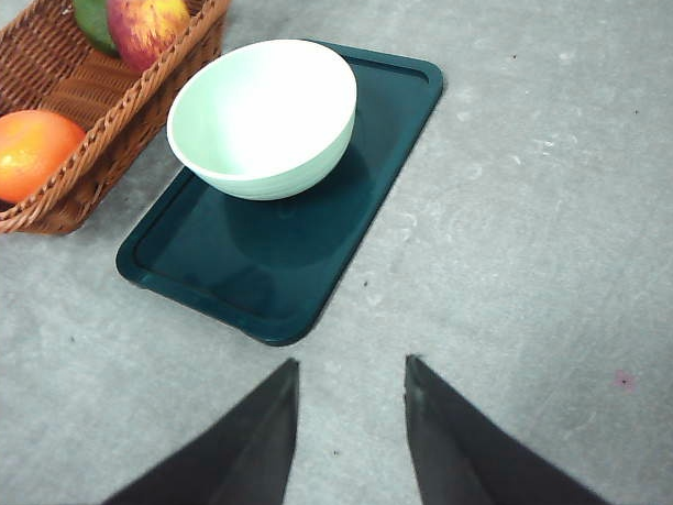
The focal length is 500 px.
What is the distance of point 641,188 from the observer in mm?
328

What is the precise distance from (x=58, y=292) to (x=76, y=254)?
0.032 metres

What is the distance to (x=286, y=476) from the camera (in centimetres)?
10.7

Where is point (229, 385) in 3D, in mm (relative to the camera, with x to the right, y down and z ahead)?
(-66, 82, 309)

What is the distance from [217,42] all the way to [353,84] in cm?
19.1

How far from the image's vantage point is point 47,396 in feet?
1.075

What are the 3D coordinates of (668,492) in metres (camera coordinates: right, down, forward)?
(0.163, 0.118, 0.240)

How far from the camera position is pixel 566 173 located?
0.345m

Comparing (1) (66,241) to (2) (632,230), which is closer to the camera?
(2) (632,230)

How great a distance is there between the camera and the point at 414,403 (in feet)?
0.345

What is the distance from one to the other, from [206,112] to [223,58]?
1.67 inches

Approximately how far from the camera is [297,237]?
353 mm

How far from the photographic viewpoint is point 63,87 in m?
0.493

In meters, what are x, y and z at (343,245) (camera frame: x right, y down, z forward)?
(0.005, -0.005, 0.340)

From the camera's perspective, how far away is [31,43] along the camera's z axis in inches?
18.68

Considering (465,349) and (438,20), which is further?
(438,20)

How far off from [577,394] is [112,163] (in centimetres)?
36.8

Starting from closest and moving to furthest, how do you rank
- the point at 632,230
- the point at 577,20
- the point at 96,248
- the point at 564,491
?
1. the point at 564,491
2. the point at 632,230
3. the point at 96,248
4. the point at 577,20

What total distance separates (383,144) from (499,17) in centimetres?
17.6

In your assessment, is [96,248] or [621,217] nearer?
[621,217]

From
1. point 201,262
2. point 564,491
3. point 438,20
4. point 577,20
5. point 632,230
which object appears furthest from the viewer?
point 438,20

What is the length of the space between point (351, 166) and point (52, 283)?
0.782 ft

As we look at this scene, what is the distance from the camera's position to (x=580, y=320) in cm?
29.1
